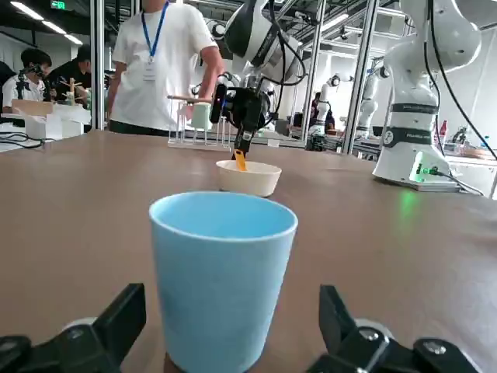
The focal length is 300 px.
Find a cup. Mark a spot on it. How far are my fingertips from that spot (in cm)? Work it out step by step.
Where the fingertips would meet: at (233, 288), depth ≈ 15.6 cm
Cup: at (221, 280), depth ≈ 13.1 cm
Forward = object depth − fingertip depth = 13.1 − 15.6 = -2.5 cm
Right of the fingertips ≈ -0.4 cm
Down from the fingertips ≈ -1.1 cm
Distance = √(forward² + right² + down²) = √((-2.5)² + (-0.4)² + (-1.1)²) = 2.8 cm
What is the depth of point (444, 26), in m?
0.659
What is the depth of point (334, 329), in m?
0.112
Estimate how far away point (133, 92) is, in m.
1.493
